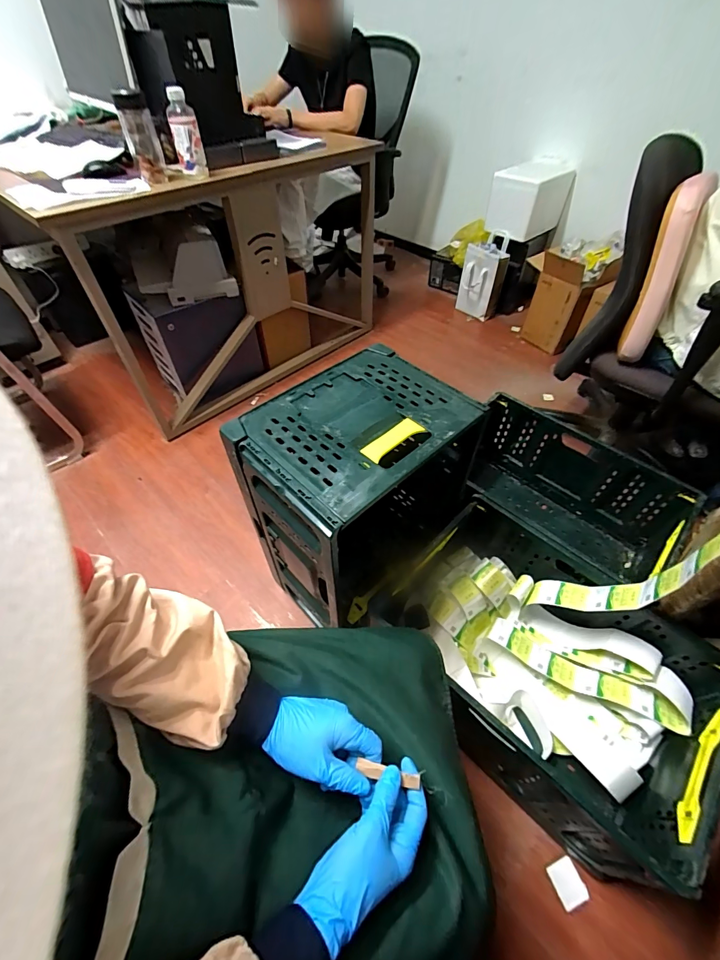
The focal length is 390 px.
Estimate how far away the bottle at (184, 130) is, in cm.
104.9
